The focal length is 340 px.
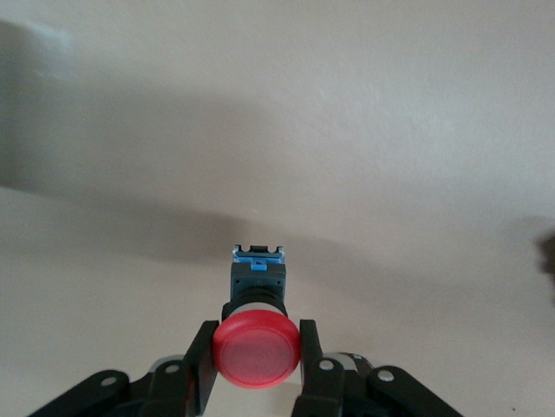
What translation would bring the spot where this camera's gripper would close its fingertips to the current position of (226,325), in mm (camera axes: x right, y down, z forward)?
(-12, -15, -25)

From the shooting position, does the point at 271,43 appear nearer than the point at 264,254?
No

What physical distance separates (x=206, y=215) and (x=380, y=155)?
136 mm

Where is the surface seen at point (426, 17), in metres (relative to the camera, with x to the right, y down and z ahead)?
(0.096, -0.128, 0.219)

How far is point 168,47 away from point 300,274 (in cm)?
19.0

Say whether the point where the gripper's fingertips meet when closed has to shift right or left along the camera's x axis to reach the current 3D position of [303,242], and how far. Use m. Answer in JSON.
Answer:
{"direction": "right", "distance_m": 0.029}

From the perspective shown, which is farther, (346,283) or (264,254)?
(346,283)

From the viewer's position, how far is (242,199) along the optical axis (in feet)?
0.825

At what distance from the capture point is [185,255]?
10.37 inches

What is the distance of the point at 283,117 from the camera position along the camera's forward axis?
23.5cm

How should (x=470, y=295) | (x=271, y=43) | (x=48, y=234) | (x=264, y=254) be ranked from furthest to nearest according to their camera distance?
(x=470, y=295) > (x=48, y=234) > (x=271, y=43) > (x=264, y=254)

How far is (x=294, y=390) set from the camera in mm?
307

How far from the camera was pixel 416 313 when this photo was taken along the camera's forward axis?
0.288 metres

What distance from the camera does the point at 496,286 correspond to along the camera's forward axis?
0.283m

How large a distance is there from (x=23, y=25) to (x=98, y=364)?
262mm

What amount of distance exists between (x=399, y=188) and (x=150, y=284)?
0.209m

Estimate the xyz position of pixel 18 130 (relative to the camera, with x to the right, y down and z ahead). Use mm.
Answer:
(-181, -56, 230)

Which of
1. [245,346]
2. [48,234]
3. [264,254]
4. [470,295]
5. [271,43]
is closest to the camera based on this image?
[245,346]

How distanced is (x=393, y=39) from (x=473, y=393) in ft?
1.059

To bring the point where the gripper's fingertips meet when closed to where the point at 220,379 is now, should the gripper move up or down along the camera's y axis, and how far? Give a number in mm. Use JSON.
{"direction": "down", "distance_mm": 87}

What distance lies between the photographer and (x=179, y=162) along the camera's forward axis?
0.241m

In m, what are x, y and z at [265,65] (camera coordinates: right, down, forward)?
(-0.010, -0.098, 0.224)

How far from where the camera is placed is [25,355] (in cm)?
28.4

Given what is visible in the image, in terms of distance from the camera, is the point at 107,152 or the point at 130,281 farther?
the point at 130,281

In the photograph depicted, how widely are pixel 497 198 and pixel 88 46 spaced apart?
312mm

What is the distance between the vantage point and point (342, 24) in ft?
0.717

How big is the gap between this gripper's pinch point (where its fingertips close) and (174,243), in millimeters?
125
